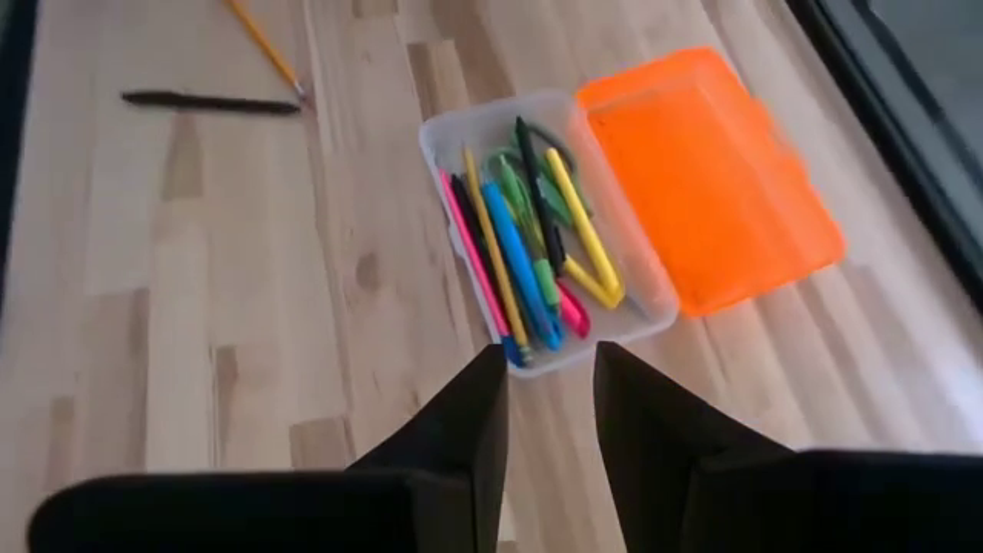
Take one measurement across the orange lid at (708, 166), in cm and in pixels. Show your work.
Actual size ~ 21.4 cm
Endpoints: (657, 62), (769, 289)
Size in pixels = sqrt((769 - 657)**2 + (289 - 62)**2) = 253 px
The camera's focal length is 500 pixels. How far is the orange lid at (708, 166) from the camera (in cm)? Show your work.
Distance = focal length * actual size / size in pixels = 500 * 21.4 / 253 = 42.3 cm
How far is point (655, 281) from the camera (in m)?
0.361
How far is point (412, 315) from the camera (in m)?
0.367
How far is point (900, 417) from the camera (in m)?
0.371
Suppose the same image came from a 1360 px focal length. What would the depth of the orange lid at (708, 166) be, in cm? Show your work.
Distance = focal length * actual size / size in pixels = 1360 * 21.4 / 253 = 115.0 cm
